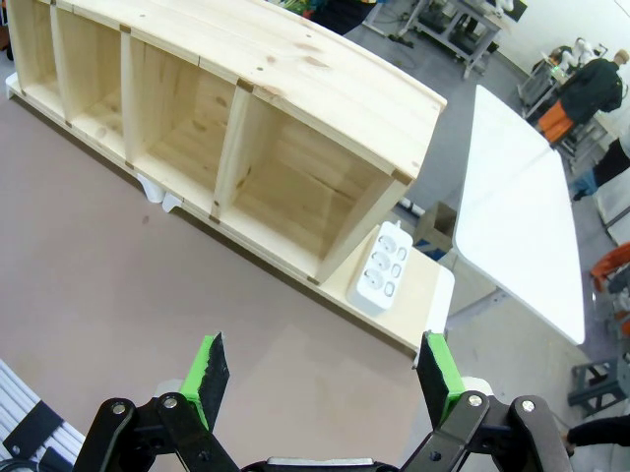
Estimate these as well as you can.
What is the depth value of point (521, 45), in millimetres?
Approximately 4440 millimetres.
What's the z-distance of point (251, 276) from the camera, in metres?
Approximately 0.610 metres.
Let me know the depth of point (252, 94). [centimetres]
Approximately 36.2 centimetres.
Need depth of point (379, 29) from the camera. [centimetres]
Approximately 342.1 centimetres.
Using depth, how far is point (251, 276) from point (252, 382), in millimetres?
Approximately 181 millimetres.
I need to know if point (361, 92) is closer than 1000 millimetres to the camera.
Yes.
